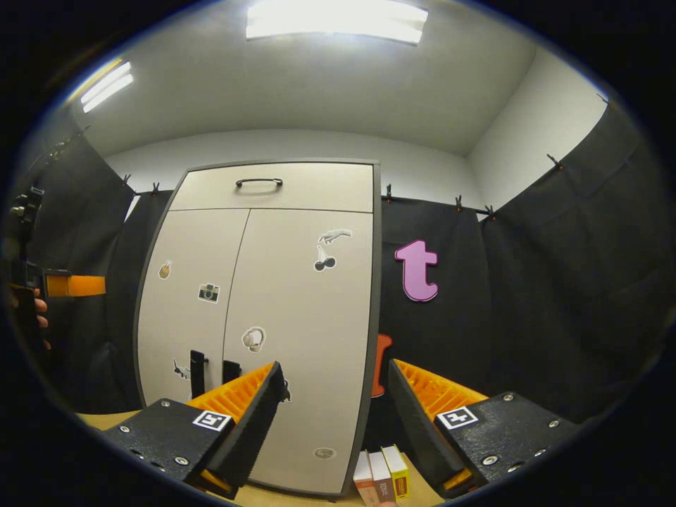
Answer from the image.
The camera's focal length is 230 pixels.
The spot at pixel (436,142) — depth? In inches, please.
68.9 inches.
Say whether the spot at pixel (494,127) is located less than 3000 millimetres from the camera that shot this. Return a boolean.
True
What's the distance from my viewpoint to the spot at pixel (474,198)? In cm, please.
155.9 centimetres.
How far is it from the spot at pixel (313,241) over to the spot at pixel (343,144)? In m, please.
1.650 metres.
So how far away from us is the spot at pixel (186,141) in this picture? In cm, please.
164.1 centimetres.
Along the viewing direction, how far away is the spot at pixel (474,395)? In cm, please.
7.1 centimetres.
